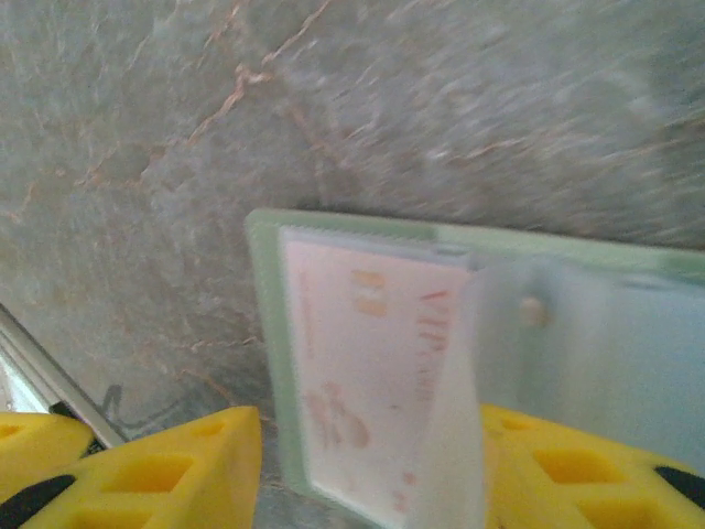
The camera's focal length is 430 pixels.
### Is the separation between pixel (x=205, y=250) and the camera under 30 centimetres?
Yep

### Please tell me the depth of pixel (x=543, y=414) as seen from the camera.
9.2 centimetres

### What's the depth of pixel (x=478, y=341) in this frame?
9.3 centimetres

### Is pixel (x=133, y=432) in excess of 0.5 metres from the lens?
Nope

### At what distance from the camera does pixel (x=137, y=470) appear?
7.0 centimetres

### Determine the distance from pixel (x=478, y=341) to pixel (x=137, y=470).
6.9 centimetres

